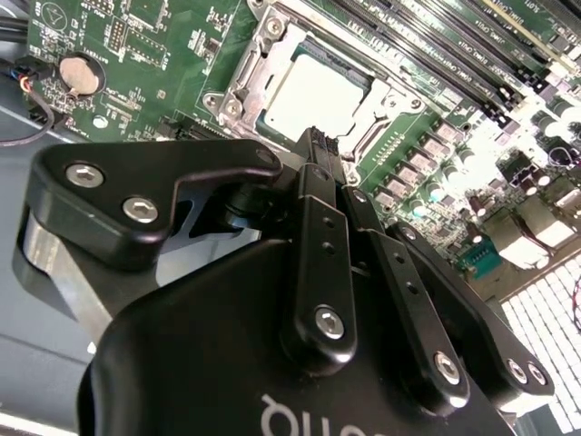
What's the depth to the cpu at column 313, row 91?
18.4 centimeters.
Find the distance between the cpu at column 313, row 91 and pixel column 431, row 138.
7.0 centimeters.
Between pixel column 416, row 279 and pixel column 437, row 257, what's the distance?
3.1 centimeters.
Tell me whether pixel column 484, row 407 is closer to the camera than pixel column 437, row 257. (Y/N)
Y.
Find the distance between pixel column 173, row 194 and pixel column 484, row 407.
8.5 centimeters.
Which one is closer up, pixel column 173, row 194 or pixel column 441, row 319?
Pixel column 173, row 194.
Guess how far pixel column 431, row 138 is from the lens.
19.6 centimeters.
